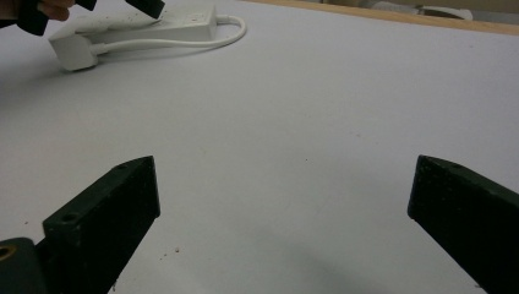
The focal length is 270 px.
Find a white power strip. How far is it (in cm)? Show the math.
Location: (92, 36)
Endpoints: (53, 47), (237, 17)
Span in the image = √((237 - 53)² + (47 - 17)²) = 186 px
True span ≈ 23.3 cm
Depth = focal length · true span / span in the image = 270 · 23.3 / 186 = 33.8 cm
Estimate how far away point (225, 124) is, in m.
0.224
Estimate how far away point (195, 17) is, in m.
0.342
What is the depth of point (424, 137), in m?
0.194
